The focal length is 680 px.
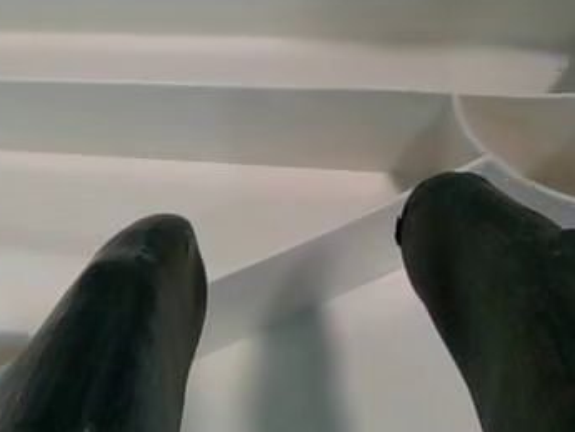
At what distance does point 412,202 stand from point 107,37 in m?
0.16

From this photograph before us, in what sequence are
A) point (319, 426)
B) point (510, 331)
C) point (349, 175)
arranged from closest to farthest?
point (510, 331)
point (319, 426)
point (349, 175)

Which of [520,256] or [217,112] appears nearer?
[520,256]

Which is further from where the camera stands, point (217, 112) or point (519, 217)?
point (217, 112)

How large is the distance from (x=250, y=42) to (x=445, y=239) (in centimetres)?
14.1

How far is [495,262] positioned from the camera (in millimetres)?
79

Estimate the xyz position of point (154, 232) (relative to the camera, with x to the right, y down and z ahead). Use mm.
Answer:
(-18, 2, 89)

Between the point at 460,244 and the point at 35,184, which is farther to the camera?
the point at 35,184

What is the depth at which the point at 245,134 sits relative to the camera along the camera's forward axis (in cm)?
19.2

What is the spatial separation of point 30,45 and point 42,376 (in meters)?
0.19

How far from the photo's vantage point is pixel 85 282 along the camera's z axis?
0.248 ft

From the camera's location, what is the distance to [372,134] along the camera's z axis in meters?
0.18

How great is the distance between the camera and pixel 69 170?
203 mm

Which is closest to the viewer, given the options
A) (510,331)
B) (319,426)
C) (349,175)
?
(510,331)

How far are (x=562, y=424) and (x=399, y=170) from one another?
0.13 meters

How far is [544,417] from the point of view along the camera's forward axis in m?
0.07

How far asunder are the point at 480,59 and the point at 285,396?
116 mm

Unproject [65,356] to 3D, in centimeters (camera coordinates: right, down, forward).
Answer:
(-2.1, 1.3, 6.5)

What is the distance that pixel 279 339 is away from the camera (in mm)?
151

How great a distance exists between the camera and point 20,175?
204 mm

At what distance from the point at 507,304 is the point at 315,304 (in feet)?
0.27

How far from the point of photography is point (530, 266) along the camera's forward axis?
0.07 m

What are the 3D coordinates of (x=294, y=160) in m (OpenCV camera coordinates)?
(0.002, -0.016, 0.193)
